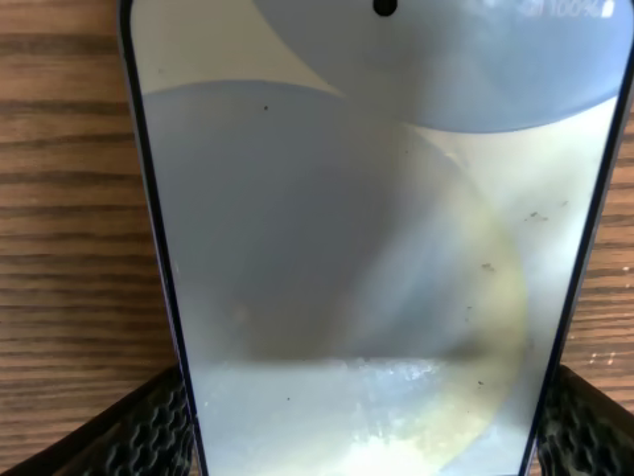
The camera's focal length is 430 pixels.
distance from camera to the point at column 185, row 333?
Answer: approx. 84 millimetres
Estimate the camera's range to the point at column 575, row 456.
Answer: approx. 76 millimetres
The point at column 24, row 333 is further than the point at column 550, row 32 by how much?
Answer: approx. 38 millimetres
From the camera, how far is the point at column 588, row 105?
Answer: approx. 64 millimetres
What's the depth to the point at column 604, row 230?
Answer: approx. 83 millimetres
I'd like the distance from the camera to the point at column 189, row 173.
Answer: approx. 73 millimetres
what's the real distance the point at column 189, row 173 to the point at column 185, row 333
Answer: approx. 31 millimetres
